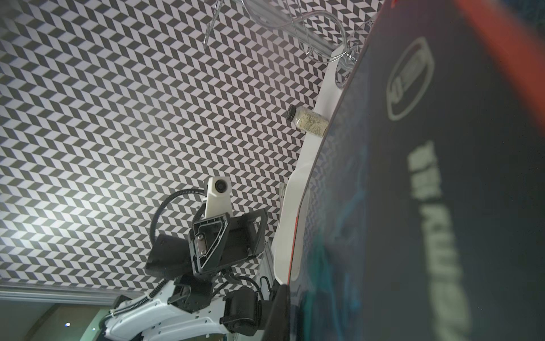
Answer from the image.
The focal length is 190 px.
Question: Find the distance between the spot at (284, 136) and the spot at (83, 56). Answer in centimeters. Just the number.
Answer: 60.8

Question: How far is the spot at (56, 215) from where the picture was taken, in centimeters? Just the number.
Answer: 57.5

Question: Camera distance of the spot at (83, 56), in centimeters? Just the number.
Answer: 50.8

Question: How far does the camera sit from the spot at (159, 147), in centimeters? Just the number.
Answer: 61.8

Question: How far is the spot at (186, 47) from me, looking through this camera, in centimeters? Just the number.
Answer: 57.2

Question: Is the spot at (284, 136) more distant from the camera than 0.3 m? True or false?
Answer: true

